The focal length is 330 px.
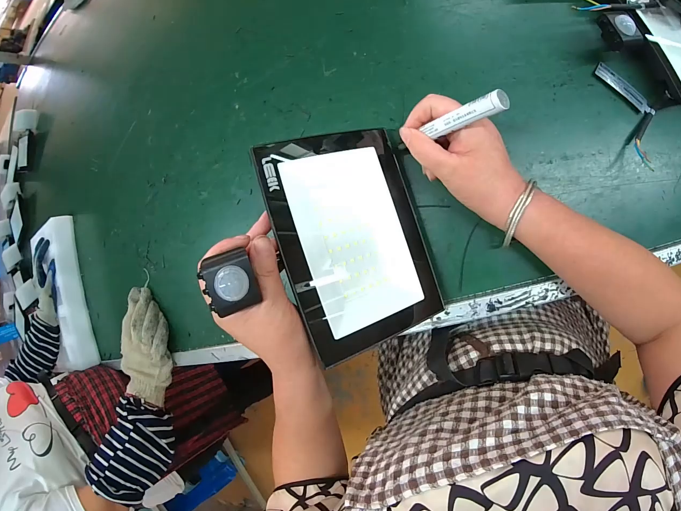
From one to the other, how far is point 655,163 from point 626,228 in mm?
87

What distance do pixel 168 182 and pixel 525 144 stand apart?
0.457m

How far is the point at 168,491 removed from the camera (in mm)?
470

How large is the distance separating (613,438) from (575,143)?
10.74 inches

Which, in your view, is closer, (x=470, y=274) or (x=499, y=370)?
(x=499, y=370)

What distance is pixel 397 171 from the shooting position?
304 millimetres

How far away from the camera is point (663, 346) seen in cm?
16.8

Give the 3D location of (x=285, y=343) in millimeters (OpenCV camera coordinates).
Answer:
(-42, 64, 238)

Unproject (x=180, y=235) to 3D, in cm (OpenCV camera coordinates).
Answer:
(-22.7, -2.9, 42.9)

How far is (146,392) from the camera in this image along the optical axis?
1.400 ft

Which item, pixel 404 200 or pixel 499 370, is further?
pixel 404 200

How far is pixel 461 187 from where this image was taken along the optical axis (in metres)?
0.244

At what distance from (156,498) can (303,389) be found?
535 millimetres

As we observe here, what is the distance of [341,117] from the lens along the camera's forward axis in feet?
1.086

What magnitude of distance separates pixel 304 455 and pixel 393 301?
0.589 ft

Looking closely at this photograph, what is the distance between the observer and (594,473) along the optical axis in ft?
0.357

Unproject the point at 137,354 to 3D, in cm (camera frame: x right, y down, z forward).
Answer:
(-31.9, 14.4, 42.5)

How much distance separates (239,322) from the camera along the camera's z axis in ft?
0.774

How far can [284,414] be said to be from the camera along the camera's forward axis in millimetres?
277

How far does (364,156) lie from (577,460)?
28.9 cm
